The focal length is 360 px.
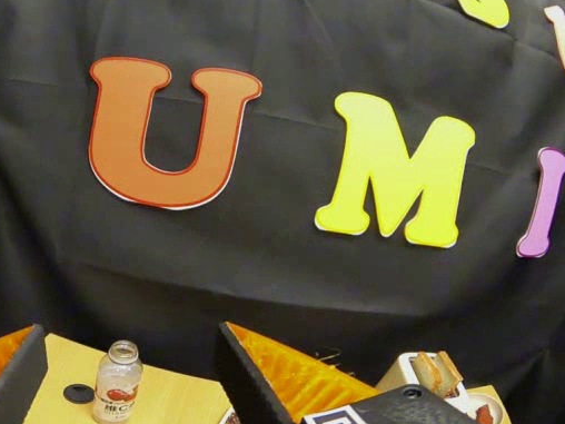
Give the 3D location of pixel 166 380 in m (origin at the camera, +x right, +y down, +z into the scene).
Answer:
(-0.194, 0.380, 0.603)

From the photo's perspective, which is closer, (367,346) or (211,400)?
(211,400)

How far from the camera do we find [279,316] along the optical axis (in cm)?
70.8

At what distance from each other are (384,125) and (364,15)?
0.269 metres

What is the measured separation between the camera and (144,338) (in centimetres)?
67.2

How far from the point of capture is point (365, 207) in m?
0.713

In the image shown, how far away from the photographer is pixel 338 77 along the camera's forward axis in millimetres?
664

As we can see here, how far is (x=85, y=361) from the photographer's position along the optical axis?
0.567 m

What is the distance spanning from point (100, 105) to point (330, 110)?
17.64 inches

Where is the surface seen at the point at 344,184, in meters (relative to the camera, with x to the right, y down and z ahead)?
(0.124, -0.058, 0.695)

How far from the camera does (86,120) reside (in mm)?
577

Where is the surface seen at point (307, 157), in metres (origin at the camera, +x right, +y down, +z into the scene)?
(0.051, -0.114, 0.674)

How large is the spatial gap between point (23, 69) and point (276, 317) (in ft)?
2.544

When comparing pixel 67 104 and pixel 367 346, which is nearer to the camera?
pixel 67 104

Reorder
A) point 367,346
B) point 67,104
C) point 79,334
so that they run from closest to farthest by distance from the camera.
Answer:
point 67,104 < point 79,334 < point 367,346

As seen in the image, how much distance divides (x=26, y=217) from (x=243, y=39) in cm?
60.6

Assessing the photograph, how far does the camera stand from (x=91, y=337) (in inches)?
26.46

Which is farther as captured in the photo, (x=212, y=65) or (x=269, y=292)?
(x=269, y=292)

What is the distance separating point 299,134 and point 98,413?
647 millimetres

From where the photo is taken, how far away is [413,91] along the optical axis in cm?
69.8

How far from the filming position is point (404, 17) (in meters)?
0.667

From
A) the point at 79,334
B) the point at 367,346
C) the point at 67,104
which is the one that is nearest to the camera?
the point at 67,104

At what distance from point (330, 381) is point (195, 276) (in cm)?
58.4
